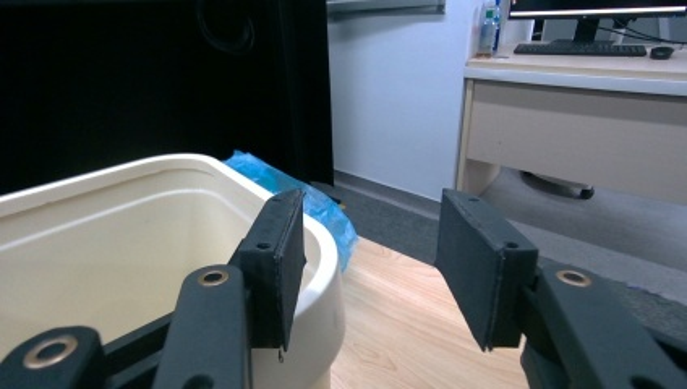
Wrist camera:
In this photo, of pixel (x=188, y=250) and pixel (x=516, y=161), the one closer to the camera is pixel (x=188, y=250).
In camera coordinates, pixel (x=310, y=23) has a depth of 1.4m.
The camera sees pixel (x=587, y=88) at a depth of 1.1m.
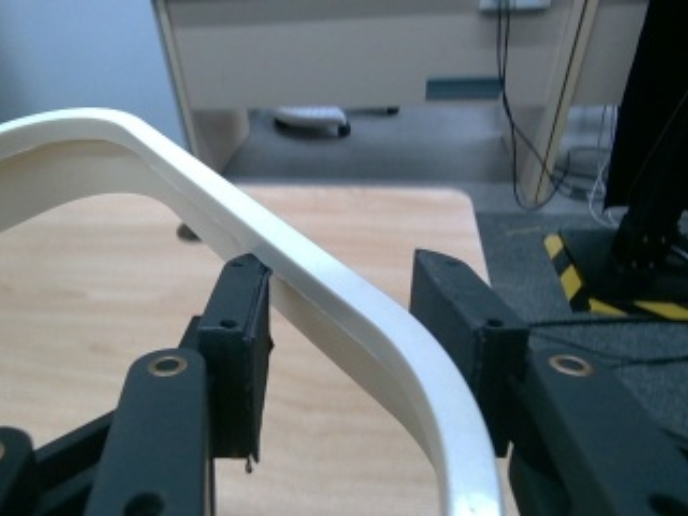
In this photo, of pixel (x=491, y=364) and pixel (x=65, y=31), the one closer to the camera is pixel (x=491, y=364).
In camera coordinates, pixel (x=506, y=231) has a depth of 1.5m.
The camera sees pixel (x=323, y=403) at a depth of 0.3m.
